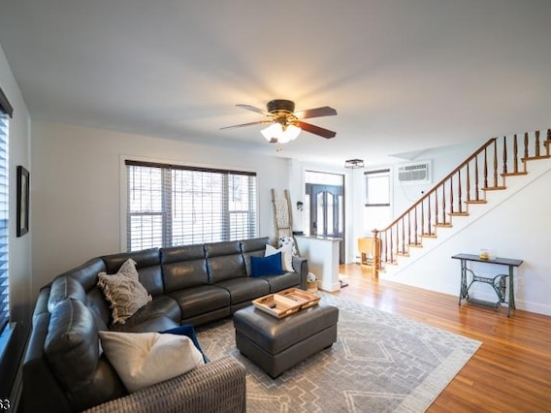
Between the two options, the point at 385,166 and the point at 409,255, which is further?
the point at 385,166

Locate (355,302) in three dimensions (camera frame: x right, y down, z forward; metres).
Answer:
(1.26, 1.53, 4.07)

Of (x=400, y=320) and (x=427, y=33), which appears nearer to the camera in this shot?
(x=427, y=33)

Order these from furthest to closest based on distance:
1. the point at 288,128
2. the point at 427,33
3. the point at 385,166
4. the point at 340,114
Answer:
1. the point at 385,166
2. the point at 340,114
3. the point at 288,128
4. the point at 427,33

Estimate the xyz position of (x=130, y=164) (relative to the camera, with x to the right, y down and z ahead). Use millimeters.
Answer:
(-2071, -601, 3566)

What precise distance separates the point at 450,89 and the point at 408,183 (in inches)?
153

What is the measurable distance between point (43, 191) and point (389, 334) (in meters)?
4.50

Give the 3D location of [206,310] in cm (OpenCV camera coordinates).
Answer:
(-84, 126, 305)

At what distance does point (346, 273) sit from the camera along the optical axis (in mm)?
5863

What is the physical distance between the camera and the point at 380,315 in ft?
11.8

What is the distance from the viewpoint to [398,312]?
375 cm

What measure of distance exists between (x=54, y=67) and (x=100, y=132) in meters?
1.69

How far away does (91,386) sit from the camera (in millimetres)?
1170

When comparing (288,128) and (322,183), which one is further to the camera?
(322,183)

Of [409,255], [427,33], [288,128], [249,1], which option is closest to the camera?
[249,1]

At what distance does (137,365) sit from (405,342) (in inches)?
111

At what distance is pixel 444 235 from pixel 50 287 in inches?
218

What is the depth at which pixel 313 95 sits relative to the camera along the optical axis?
2.31m

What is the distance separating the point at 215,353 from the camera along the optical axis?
104 inches

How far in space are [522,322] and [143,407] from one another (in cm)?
457

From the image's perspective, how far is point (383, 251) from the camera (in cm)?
575

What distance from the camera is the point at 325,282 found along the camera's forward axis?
467cm

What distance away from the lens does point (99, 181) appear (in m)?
3.35
